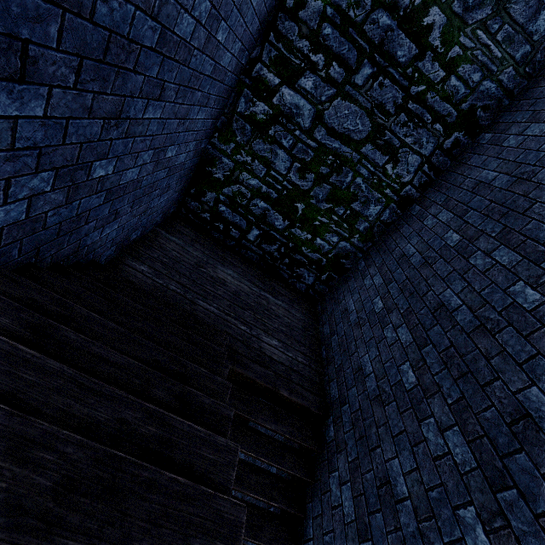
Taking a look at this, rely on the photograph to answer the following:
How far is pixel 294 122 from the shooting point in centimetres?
500

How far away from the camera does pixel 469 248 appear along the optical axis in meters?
3.62

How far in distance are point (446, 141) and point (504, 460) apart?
4.92 metres

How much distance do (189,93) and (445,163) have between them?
4.62m

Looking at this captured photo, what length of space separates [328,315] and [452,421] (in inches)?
135

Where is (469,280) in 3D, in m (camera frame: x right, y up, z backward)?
(2.42, -0.10, -3.35)

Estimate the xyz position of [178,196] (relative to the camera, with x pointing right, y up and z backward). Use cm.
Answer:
(-192, 155, -556)

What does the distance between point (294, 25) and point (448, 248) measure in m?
4.22

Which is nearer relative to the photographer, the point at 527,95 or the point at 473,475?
the point at 473,475

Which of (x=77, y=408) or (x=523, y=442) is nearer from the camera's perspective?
(x=77, y=408)

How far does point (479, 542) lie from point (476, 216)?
357 centimetres

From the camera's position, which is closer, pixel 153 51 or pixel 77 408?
pixel 77 408

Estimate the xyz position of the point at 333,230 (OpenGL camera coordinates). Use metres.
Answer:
(1.32, 0.92, -5.93)

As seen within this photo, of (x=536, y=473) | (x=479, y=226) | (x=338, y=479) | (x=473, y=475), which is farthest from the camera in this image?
(x=479, y=226)

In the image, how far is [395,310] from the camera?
4.21 meters

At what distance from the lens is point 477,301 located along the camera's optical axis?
3115 millimetres

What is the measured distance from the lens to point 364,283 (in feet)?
17.8

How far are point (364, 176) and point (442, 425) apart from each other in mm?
4297

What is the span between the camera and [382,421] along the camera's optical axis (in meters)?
3.33

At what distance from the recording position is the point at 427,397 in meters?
3.00

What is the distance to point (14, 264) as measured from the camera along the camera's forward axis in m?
2.10

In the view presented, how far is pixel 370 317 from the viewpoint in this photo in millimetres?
4660

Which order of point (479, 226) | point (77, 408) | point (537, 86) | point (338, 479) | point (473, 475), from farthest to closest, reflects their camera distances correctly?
point (537, 86), point (479, 226), point (338, 479), point (473, 475), point (77, 408)
